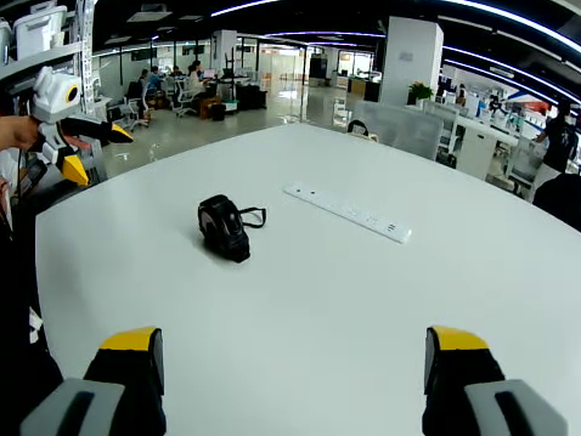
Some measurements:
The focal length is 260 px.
How far away from the viewer does the spot at (449, 118) sit? 2.34m from the camera.
How far apart, point to point, are the spot at (124, 147) and the spot at (189, 402)? My estimate is 4.01m.
Who's closer to the camera, the spot at (419, 101) or the spot at (300, 34)? the spot at (419, 101)
